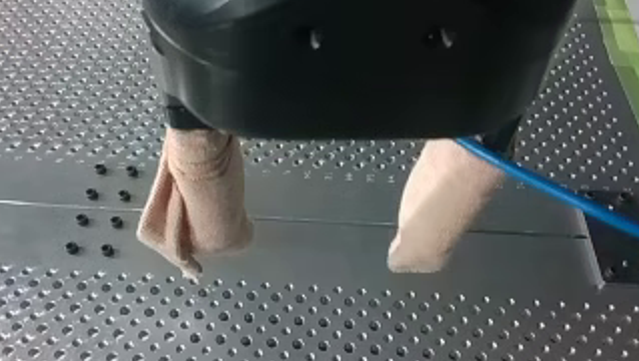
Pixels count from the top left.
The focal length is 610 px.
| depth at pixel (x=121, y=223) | 0.532 metres |
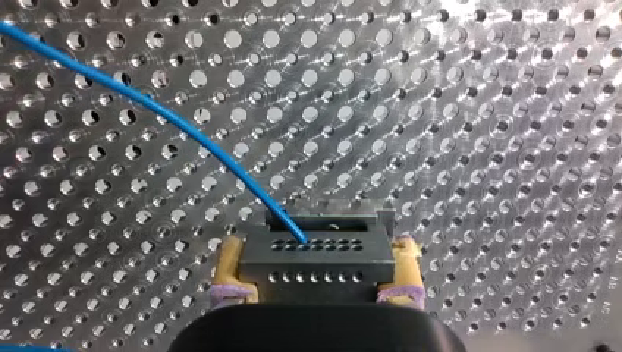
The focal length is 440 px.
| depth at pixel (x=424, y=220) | 0.276 metres |
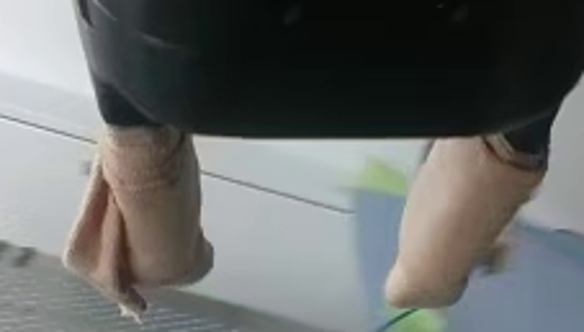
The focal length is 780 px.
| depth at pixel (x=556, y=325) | 1.079 metres |
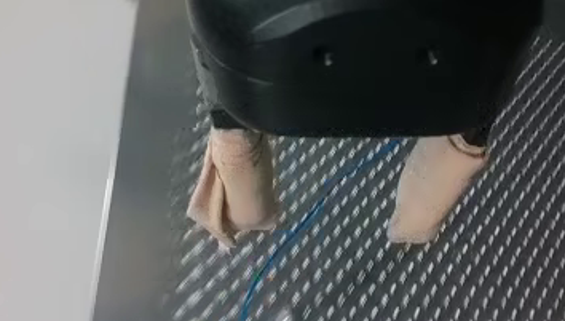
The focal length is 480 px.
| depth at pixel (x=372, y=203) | 0.454 metres |
